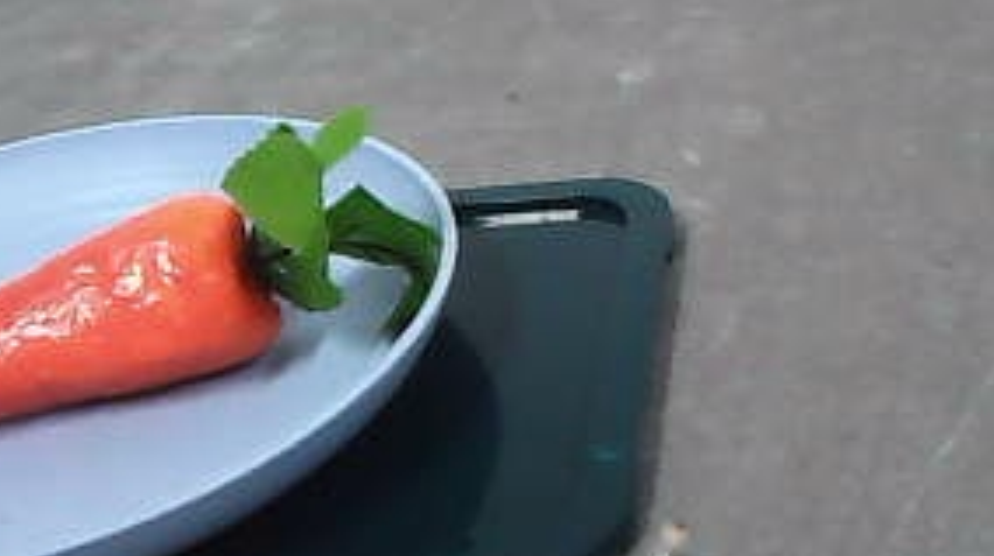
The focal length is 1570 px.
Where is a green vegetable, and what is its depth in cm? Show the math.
Pixel: (278, 180)
Opposite edges: (259, 273), (384, 202)
Size in the image = √((384 − 259)² + (273 − 202)²) = 144 px
True size ≈ 3.2 cm
Distance = focal length × true size ÷ size in the image = 1570 × 3.2 ÷ 144 = 34.9 cm
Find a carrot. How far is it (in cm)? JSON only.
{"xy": [152, 302], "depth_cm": 34.6}
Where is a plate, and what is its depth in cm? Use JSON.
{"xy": [36, 508], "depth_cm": 33.7}
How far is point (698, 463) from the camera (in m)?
0.335
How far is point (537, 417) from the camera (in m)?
0.348
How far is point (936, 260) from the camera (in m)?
0.390
